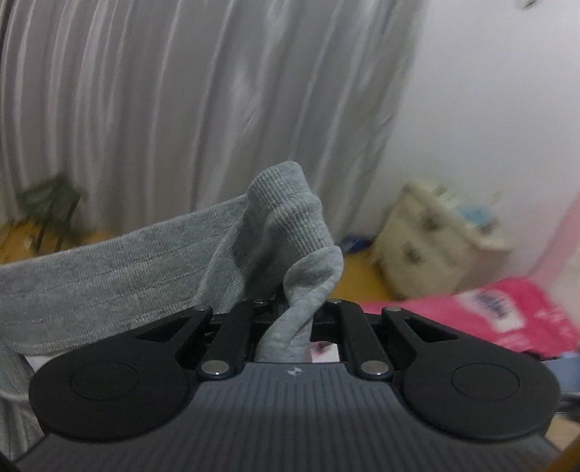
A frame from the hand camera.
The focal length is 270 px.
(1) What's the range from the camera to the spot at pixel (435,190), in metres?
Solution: 1.313m
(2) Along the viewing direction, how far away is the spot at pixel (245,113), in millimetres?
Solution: 935mm
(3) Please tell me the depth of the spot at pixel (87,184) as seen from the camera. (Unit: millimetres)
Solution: 881mm
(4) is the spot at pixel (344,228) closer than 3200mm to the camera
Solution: Yes
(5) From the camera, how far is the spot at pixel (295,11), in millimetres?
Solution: 770mm
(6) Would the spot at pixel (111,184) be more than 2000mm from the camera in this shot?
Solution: No
